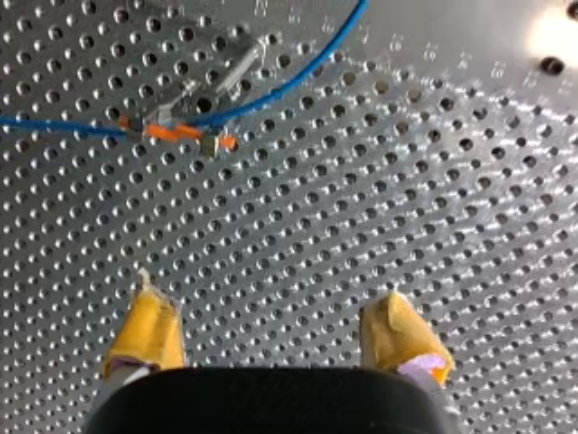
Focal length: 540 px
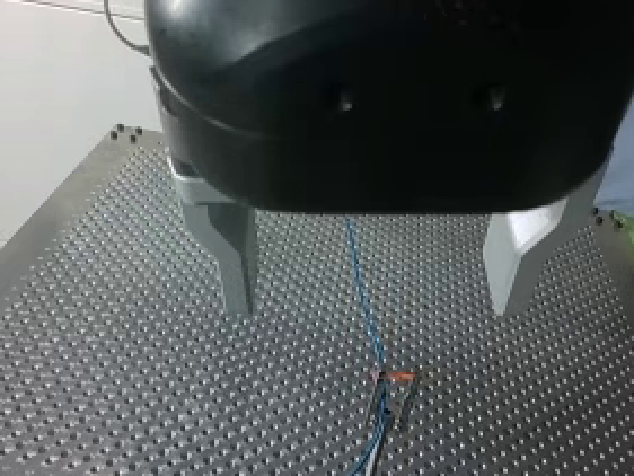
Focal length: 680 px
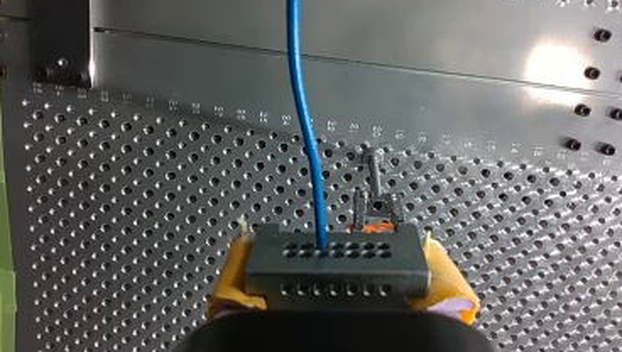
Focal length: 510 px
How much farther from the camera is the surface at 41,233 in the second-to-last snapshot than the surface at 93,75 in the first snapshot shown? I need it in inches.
20.2
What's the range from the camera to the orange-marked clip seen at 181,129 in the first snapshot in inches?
7.2
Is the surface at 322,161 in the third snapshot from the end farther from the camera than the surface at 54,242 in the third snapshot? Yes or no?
No.
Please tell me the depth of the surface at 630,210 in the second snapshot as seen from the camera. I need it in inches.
44.0
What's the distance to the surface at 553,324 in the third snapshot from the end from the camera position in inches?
15.4
